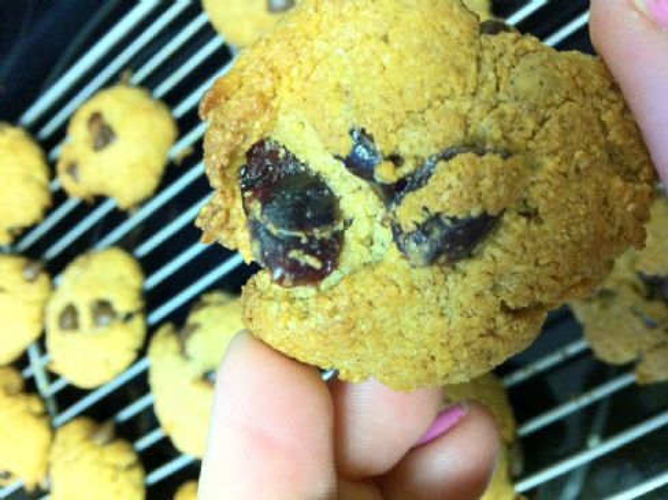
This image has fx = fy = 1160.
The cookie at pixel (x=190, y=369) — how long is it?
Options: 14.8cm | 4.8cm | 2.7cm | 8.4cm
4.8cm
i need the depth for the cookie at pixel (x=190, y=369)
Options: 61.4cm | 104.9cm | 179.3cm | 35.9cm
35.9cm
